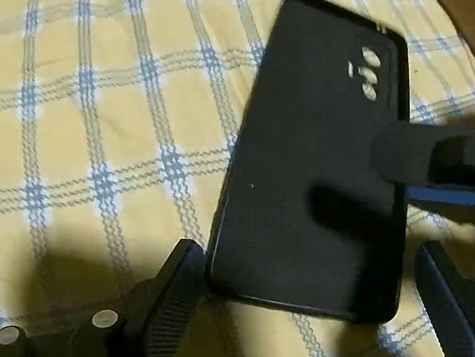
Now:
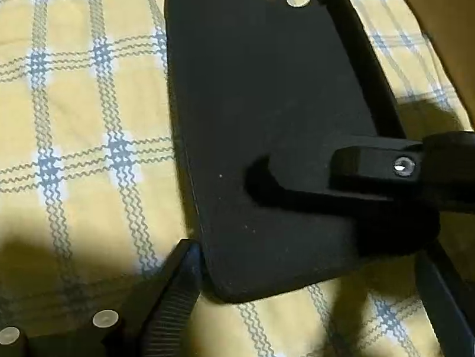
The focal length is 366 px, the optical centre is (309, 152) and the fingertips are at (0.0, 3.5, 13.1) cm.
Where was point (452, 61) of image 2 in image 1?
out of view
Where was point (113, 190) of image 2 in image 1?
[167, 202]
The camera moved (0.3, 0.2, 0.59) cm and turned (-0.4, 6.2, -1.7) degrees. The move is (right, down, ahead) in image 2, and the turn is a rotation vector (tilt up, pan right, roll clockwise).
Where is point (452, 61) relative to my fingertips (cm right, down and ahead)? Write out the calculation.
Same point in image 1: out of view, so can't triangulate
Depth by eye: about 24.2 cm
Right of the camera: about 10.2 cm
Down from the camera: about -6.5 cm
From the fingertips = (right, down, depth) - fingertips = (10.2, -6.5, 24.2) - (0.0, 3.5, 13.1) = (10.2, -10.0, 11.1) cm
Would closing now pinch that exact spot? no
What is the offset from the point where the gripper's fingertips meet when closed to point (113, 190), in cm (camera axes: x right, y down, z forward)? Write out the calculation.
Same point in image 1: (167, 202)
Lens distortion: too large to triangulate
Depth by eye: about 11.6 cm
Right of the camera: about -7.0 cm
Down from the camera: about 1.4 cm
From the fingertips = (right, down, depth) - fingertips = (-7.0, 1.4, 11.6) - (0.0, 3.5, 13.1) = (-7.0, -2.1, -1.5) cm
Would closing now pinch that exact spot? no
